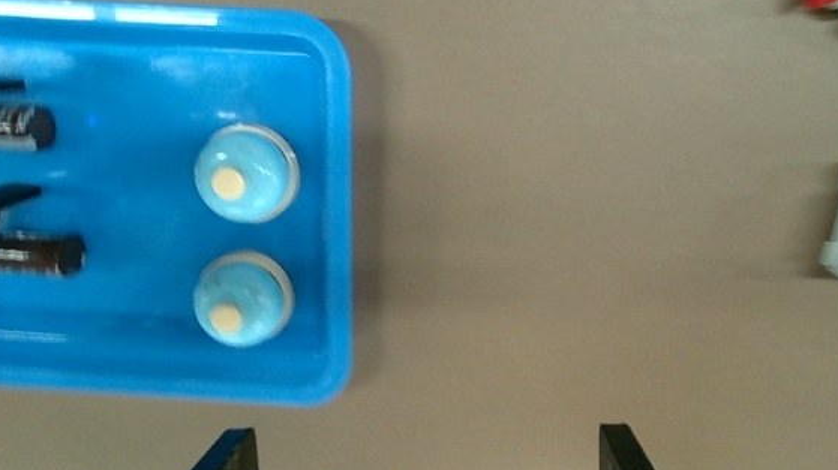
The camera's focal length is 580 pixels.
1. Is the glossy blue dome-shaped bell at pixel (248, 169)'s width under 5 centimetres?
no
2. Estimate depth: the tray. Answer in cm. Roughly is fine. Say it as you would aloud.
thirty-seven centimetres
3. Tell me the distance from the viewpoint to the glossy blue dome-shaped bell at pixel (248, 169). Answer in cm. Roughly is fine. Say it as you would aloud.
thirty-five centimetres
